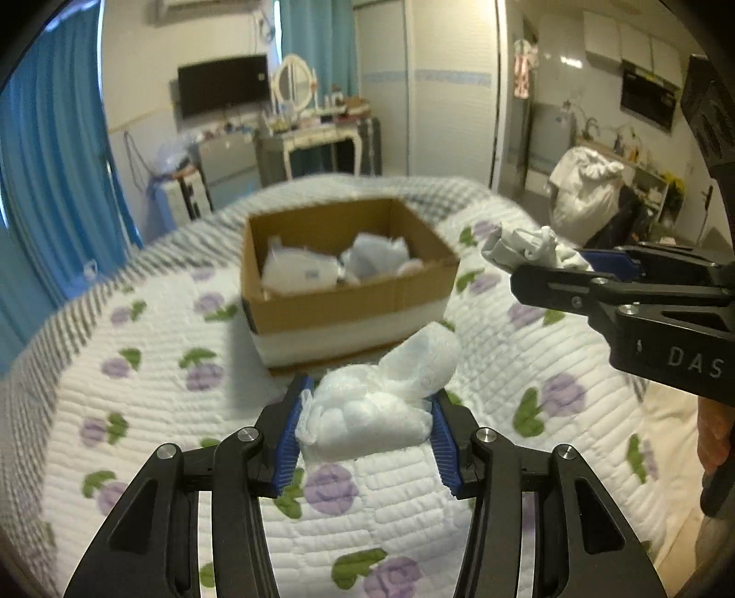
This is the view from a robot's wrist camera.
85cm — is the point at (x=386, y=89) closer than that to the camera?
No.

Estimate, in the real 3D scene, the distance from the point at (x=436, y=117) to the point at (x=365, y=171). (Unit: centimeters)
81.1cm.

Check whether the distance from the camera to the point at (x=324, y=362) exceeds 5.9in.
Yes.

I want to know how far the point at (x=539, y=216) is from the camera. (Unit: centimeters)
213.3cm.

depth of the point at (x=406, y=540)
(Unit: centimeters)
16.9cm.

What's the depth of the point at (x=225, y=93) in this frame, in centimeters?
141.1cm.

